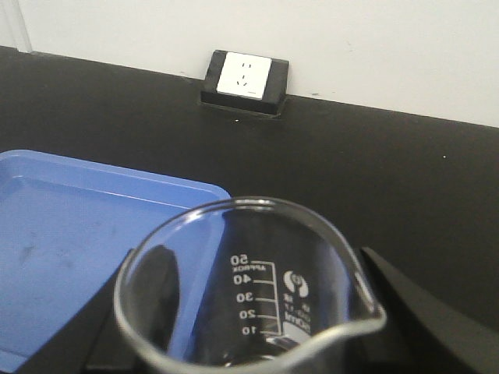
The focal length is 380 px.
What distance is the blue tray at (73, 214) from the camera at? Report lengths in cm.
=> It's 48.0 centimetres away.
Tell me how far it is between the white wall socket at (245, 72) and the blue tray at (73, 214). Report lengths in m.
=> Looks like 0.397 metres.
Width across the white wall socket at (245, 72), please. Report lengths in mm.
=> That'd be about 86 millimetres.
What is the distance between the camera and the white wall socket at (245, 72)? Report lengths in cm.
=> 71.5 centimetres, roughly.
